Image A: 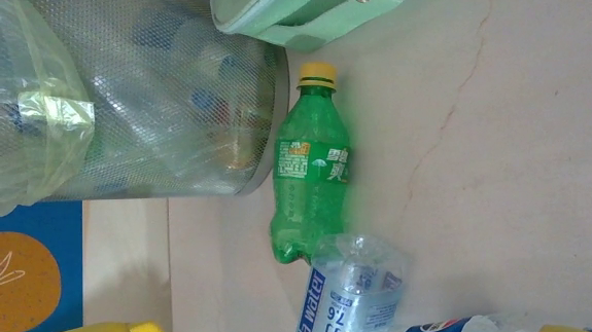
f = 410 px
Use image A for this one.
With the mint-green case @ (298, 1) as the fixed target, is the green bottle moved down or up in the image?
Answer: up
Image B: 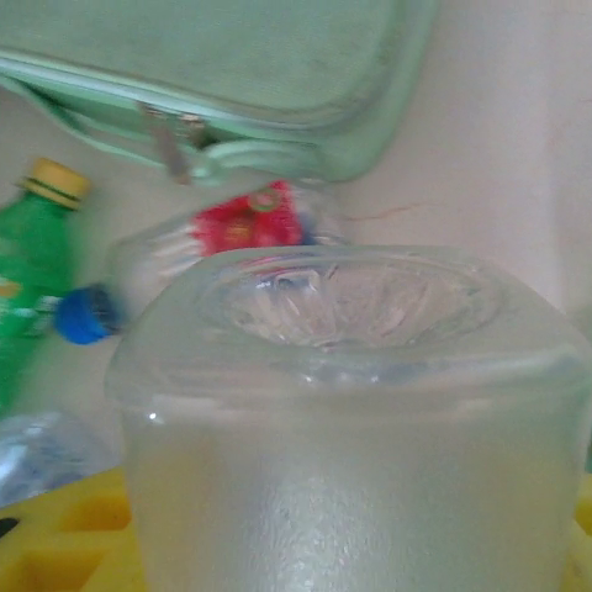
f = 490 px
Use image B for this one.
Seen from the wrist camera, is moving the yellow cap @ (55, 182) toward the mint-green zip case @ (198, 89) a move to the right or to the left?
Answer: right
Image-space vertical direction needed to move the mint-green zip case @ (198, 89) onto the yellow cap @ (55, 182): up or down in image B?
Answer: down
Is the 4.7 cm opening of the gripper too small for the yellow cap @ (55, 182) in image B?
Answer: no
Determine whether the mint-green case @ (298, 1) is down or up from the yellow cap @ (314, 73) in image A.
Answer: up
